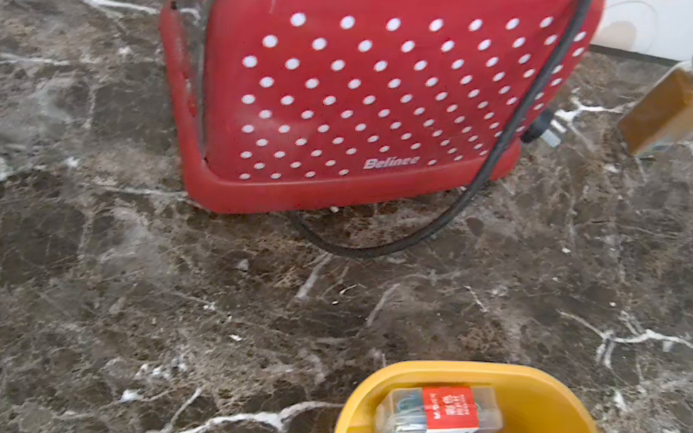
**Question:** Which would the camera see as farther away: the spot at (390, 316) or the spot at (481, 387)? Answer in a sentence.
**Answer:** Of the spot at (390, 316) and the spot at (481, 387), the one with the larger depth is the spot at (390, 316).

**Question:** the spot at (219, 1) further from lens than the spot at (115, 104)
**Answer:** no

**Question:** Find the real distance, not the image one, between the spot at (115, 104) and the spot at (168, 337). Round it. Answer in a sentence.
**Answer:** A straight line from the spot at (115, 104) to the spot at (168, 337) would be 18 cm long.

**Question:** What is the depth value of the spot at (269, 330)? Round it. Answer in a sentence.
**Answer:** The spot at (269, 330) lies at roughly 33 cm from the camera.

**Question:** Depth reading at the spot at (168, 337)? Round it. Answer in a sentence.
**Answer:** The spot at (168, 337) is at a depth of 31 cm.

